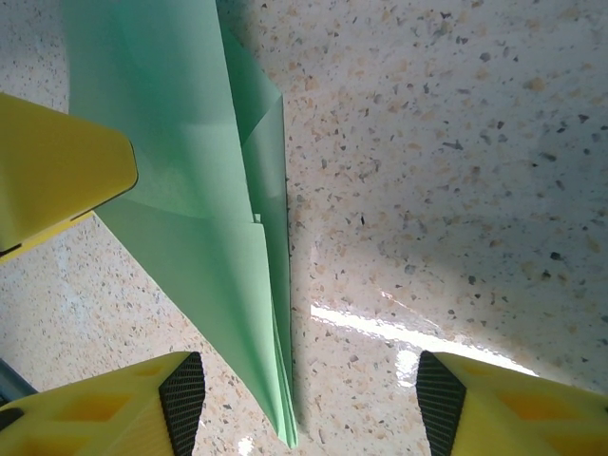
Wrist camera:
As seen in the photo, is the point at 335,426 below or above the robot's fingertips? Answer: below
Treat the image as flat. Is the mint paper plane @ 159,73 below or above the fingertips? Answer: above
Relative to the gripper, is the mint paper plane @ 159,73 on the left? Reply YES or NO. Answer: YES
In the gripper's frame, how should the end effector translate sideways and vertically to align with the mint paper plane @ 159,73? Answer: 0.062 meters left, 0.063 meters up
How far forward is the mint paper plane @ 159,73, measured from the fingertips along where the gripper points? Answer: approx. 0.096 meters
